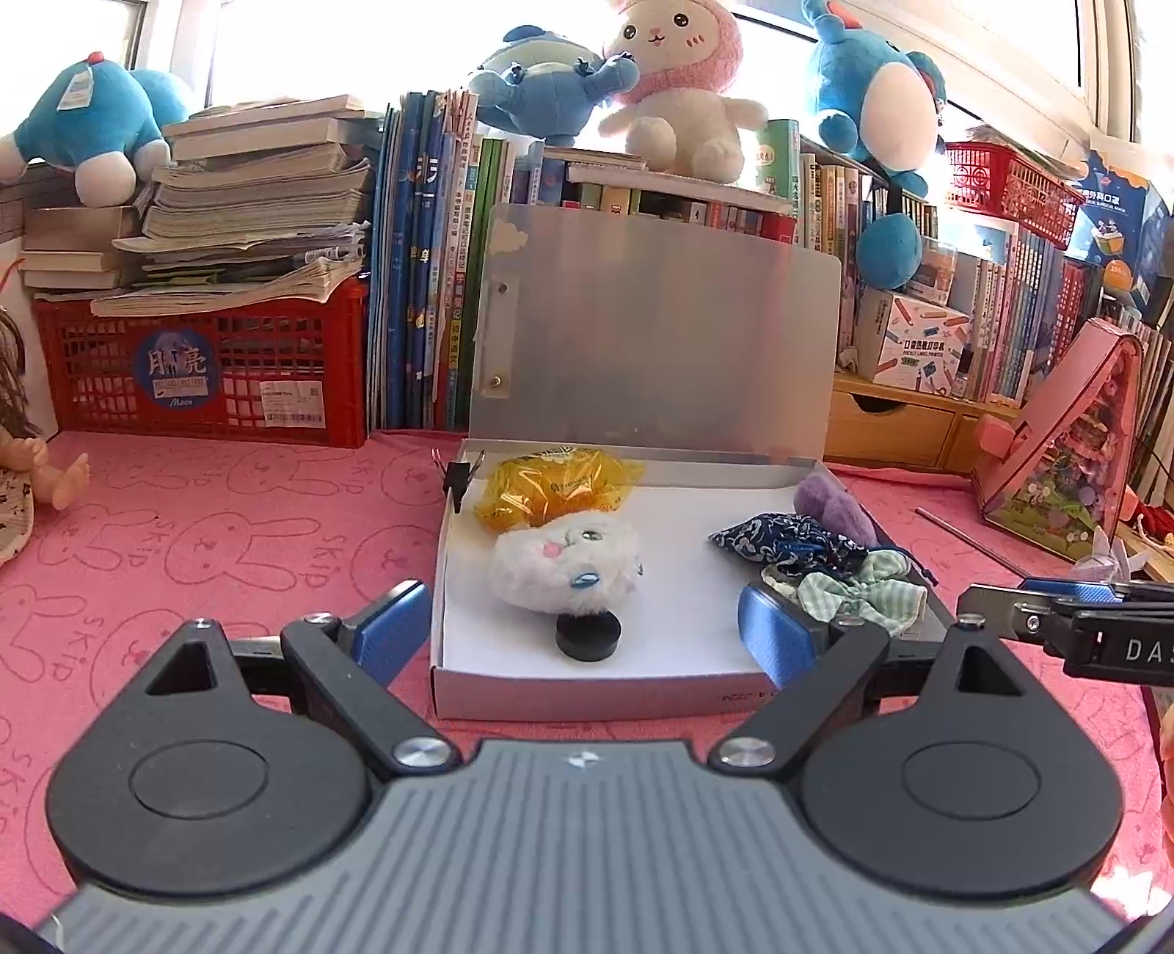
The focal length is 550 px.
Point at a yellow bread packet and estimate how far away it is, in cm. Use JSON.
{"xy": [536, 488], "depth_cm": 32.4}
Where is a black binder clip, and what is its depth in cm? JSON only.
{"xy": [458, 472], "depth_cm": 34.9}
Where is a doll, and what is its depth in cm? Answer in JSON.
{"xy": [679, 120], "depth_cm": 43.6}
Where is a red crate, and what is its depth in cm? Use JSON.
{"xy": [242, 356], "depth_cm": 38.5}
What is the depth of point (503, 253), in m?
0.406
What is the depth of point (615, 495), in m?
0.349
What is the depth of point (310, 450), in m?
0.416
